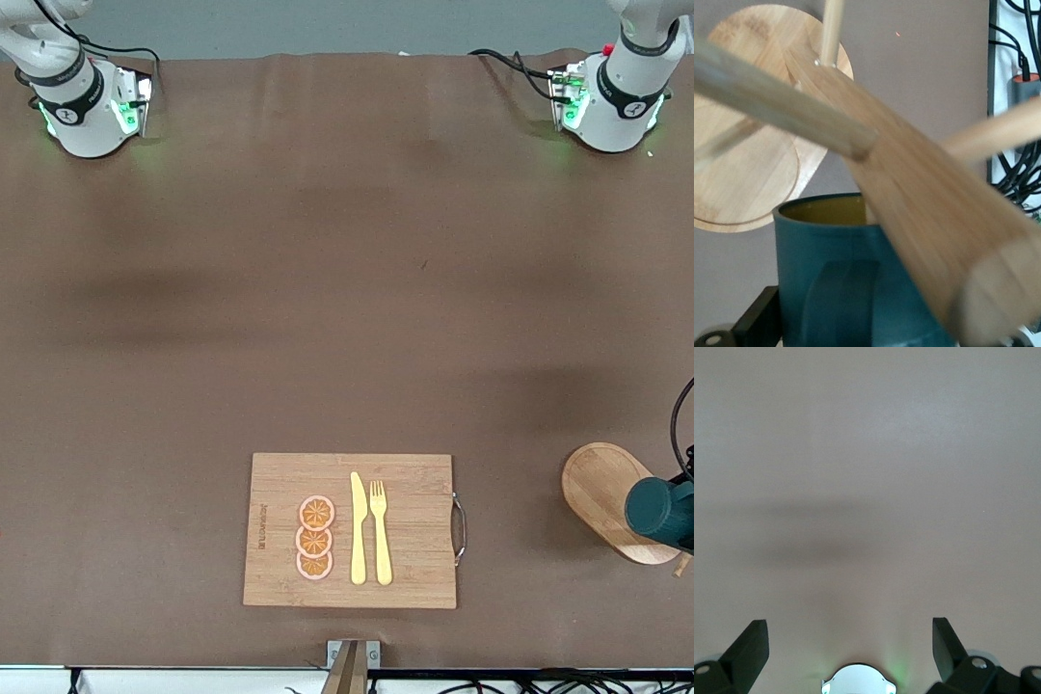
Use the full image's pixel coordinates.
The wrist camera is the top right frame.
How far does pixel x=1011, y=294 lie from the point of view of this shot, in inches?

2.1 inches

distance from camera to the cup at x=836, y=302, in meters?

0.094 meters

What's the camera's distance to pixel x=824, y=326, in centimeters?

9.3 centimeters

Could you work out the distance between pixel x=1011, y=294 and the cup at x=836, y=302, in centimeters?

5.4 centimeters

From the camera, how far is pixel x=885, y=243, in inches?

4.1 inches

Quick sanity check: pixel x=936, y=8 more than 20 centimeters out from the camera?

yes

